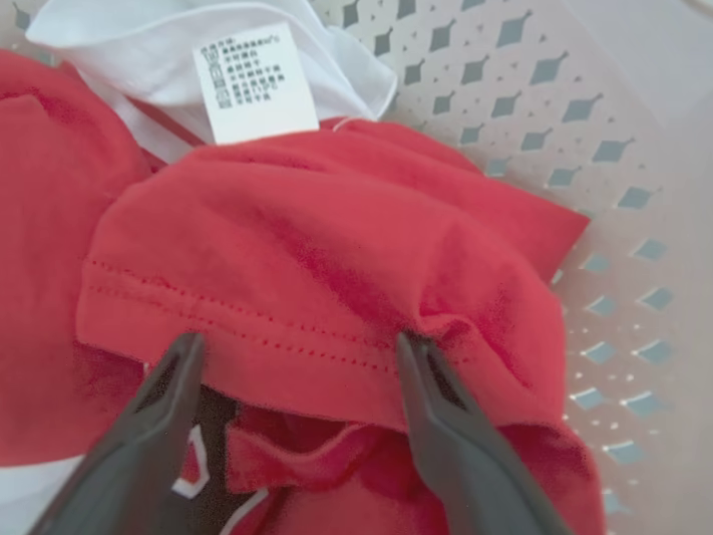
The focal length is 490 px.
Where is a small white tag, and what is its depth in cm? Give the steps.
Location: (256, 83)
Opposite edges: (203, 101), (303, 72)
Size in the image = sqrt((303 - 203)**2 + (101 - 72)**2) = 104 px
Actual size ~ 2.9 cm
Depth = focal length * actual size / size in the image = 490 * 2.9 / 104 = 13.7 cm
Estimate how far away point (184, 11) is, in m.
0.147
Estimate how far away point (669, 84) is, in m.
0.107
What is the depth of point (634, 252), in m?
0.126
